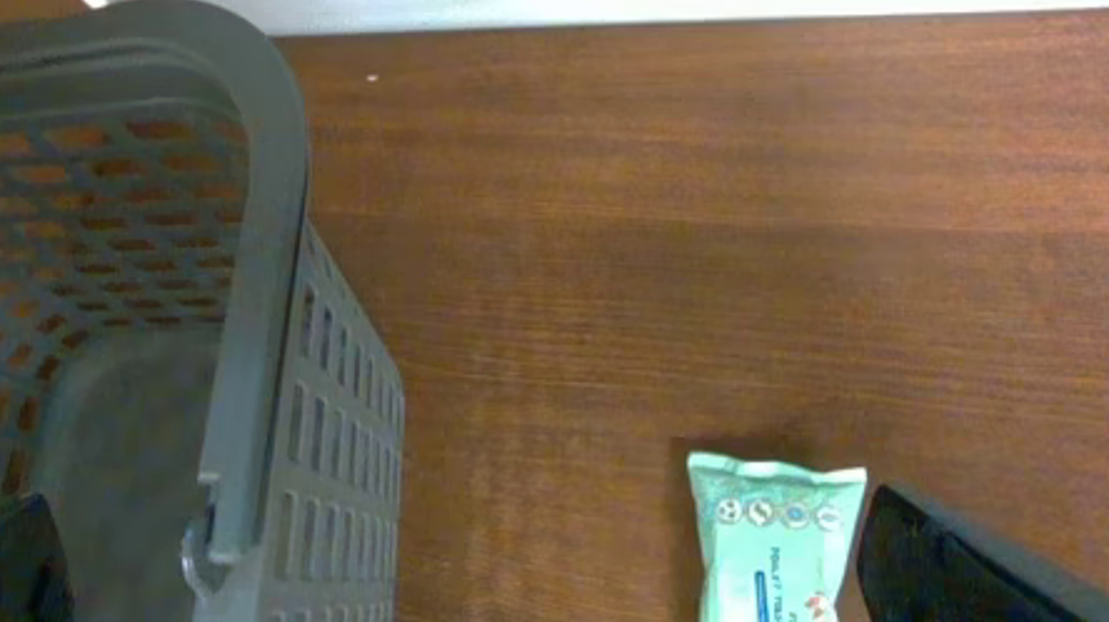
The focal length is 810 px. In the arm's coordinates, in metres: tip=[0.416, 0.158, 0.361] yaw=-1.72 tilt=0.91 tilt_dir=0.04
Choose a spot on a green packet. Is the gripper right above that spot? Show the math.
Green packet: at (778, 510)
Where the gripper would land: (629, 602)
Offset right in the picture ≈ 0.077 m
Offset up in the picture ≈ 0.041 m
Picture right, in the arm's axes = (cos(yaw), sin(yaw)) = (cos(-1.72), sin(-1.72)) = (-0.149, -0.989)
Picture up, in the arm's axes = (-sin(yaw), cos(yaw)) = (0.989, -0.149)
Move = offset right × picture right + offset up × picture up = 0.077 × (-0.149, -0.989) + 0.041 × (0.989, -0.149) = (0.029, -0.082) m
New position = tip + move = (0.416, 0.158) + (0.029, -0.082) = (0.445, 0.076) m
Distance to move = √(0.029² + (-0.082)²) = 0.087 m
Lined up (within 0.02 m)? 0.087 ≥ 0.02, so no
